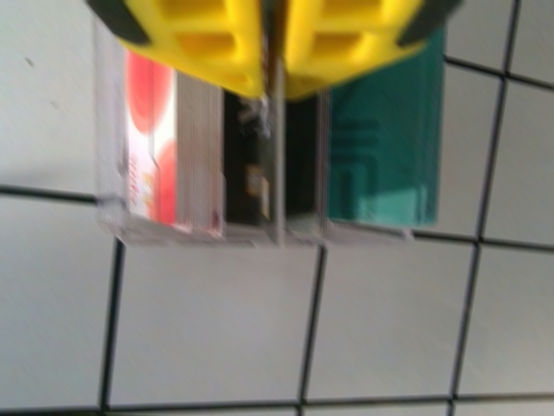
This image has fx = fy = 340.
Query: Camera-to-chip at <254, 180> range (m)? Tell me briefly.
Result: Roughly 0.115 m.
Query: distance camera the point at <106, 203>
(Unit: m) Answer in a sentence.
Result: It's 0.152 m away.
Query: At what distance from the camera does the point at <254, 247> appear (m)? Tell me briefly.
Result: 0.173 m.
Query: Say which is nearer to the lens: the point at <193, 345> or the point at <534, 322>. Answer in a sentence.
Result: The point at <193, 345> is in front.
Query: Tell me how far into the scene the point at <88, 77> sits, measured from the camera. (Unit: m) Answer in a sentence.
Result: I'd say 0.149 m.
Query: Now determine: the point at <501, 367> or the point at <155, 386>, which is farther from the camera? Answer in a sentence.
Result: The point at <501, 367> lies farther out.
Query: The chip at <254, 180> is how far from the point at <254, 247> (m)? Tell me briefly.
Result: roughly 0.065 m
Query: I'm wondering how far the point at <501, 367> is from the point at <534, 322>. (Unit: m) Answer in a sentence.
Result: They're about 0.036 m apart.
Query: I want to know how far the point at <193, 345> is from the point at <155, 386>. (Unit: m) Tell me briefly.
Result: roughly 0.027 m
